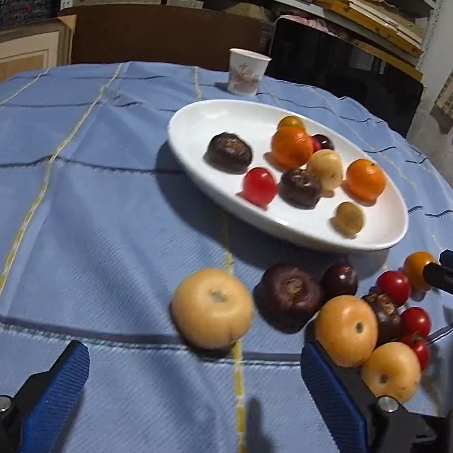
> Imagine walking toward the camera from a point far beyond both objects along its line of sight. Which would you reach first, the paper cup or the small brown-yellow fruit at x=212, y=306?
the paper cup
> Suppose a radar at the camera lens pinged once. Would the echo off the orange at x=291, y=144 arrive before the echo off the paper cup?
yes
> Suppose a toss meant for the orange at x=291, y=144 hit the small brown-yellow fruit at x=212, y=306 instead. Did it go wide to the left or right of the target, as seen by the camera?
left
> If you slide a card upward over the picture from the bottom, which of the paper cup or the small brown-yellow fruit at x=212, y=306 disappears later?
the paper cup
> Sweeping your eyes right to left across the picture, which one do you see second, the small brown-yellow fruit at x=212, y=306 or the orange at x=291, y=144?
the small brown-yellow fruit
